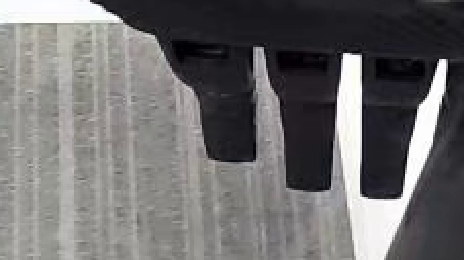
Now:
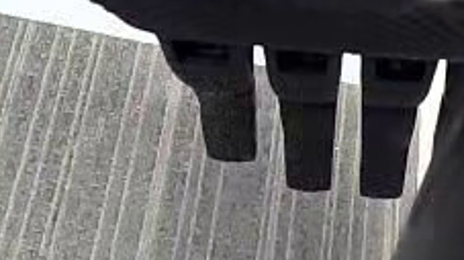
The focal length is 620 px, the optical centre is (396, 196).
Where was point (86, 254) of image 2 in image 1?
[9, 250]
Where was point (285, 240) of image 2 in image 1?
[209, 195]
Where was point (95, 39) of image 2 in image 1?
out of view
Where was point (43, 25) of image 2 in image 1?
out of view
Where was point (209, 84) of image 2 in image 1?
on the gripper
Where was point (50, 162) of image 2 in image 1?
out of view
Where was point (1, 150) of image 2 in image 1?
out of view
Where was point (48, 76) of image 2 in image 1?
out of view
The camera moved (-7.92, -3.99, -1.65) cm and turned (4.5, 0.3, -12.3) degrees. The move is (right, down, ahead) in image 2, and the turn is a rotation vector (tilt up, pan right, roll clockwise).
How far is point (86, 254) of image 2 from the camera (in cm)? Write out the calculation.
Match in image 1: (9, 250)
Lens distortion: small
With the camera's turn undone = (9, 250) rotated by (-4.5, -0.3, 12.3) degrees = (-5, 214)
Parallax in x = -5 − 86 = -91 px
Pixels from centre = -5 − 396 = -401 px
Depth = (focal length × move right − pixels from centre × move ahead) ÷ parallax = (620 × (-7.92) − (-401) × (-1.65)) ÷ (-91) = (-4910.4 − 661.65) ÷ (-91) = -5572.05 ÷ (-91) = 61.2 cm
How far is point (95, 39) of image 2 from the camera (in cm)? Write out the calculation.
Match in image 1: out of view, so can't triangulate
Depth ≈ 69.3 cm
